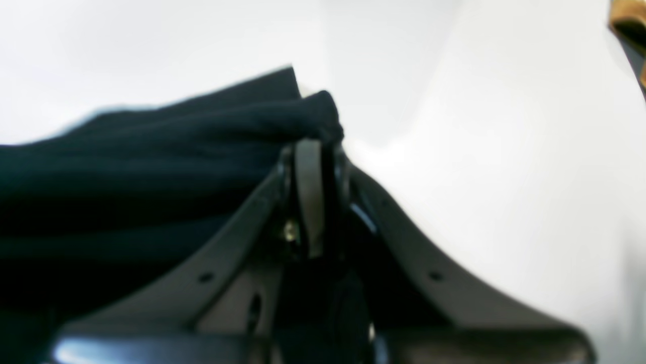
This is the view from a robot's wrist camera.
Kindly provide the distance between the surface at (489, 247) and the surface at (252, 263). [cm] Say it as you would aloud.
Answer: nineteen centimetres
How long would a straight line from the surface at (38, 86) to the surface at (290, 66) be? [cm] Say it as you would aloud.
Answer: twenty-one centimetres
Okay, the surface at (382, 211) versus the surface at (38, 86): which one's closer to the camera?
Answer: the surface at (382, 211)
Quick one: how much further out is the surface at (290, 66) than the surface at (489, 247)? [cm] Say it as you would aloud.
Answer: five centimetres
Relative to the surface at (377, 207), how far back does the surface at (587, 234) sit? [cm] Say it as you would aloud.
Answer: thirteen centimetres
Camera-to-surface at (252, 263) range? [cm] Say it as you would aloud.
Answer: seven centimetres
